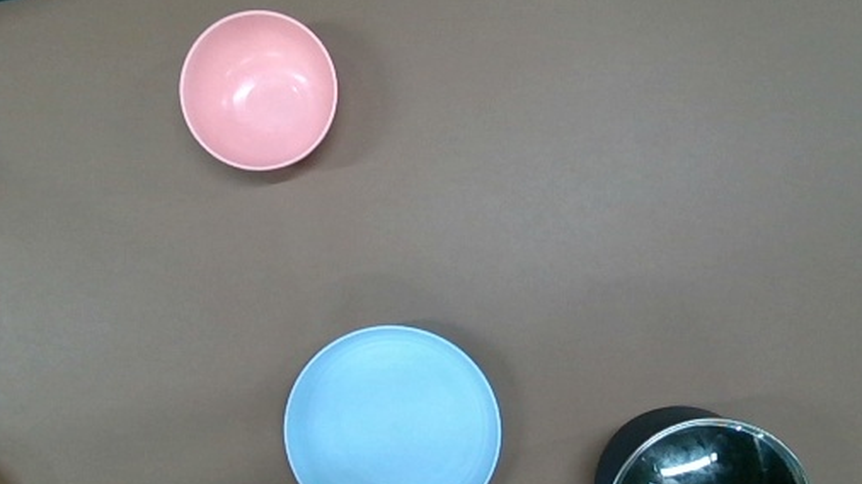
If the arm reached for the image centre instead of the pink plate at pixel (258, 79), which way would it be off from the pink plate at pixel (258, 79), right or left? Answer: right
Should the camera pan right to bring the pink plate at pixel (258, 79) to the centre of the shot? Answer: no
